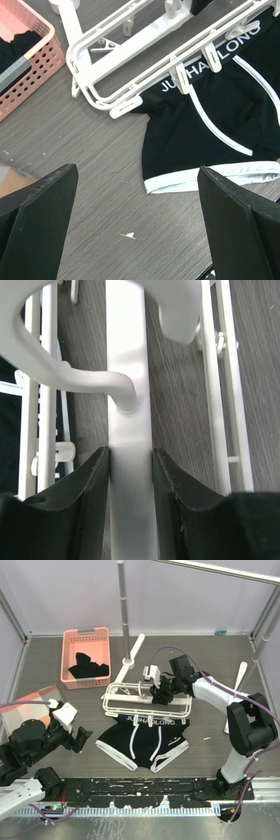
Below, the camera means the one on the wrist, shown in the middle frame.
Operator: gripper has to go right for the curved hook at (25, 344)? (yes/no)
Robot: No.
